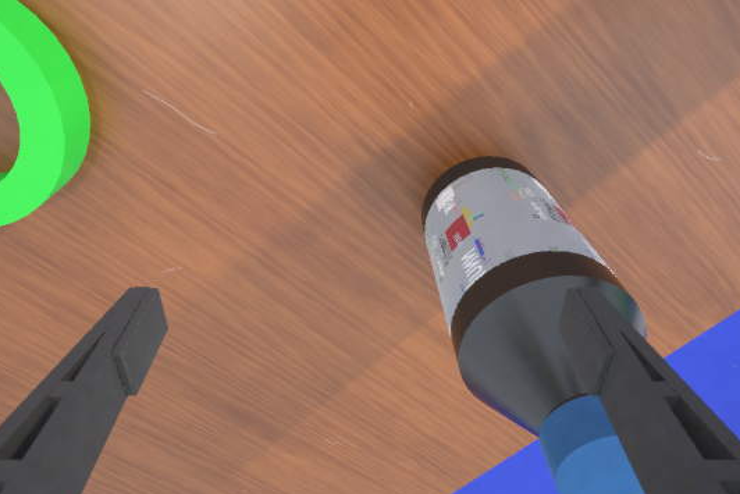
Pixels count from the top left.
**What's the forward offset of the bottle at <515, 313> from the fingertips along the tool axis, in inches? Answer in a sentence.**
Ignoring sideways offset, the bottle at <515, 313> is ahead of the fingertips along the tool axis by 1.3 in.

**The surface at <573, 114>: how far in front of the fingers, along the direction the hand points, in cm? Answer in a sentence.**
The fingertips would come level with the surface at <573, 114> after a forward move of 14.3 cm.

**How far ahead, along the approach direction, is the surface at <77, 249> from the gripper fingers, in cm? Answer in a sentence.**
Only counting the approach direction, the surface at <77, 249> is forward of the fingertip plane by 13.4 cm.

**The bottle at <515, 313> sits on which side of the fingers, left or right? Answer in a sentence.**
From the hand's current position, the bottle at <515, 313> is to the right.

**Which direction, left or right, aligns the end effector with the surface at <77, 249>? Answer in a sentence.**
To line up with the surface at <77, 249>, the gripper must shift left.

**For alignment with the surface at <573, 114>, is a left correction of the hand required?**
no

